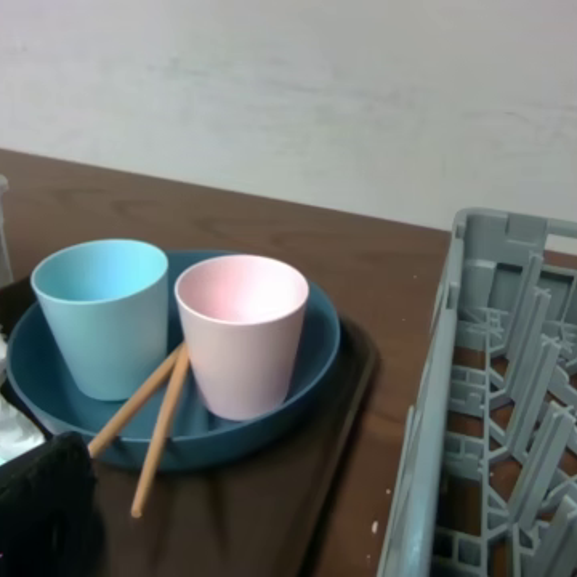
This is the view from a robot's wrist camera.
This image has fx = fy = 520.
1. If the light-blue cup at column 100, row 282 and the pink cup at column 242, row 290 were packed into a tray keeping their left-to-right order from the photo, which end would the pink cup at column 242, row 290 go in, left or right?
Right
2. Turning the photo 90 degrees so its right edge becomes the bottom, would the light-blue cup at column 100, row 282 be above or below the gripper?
Above
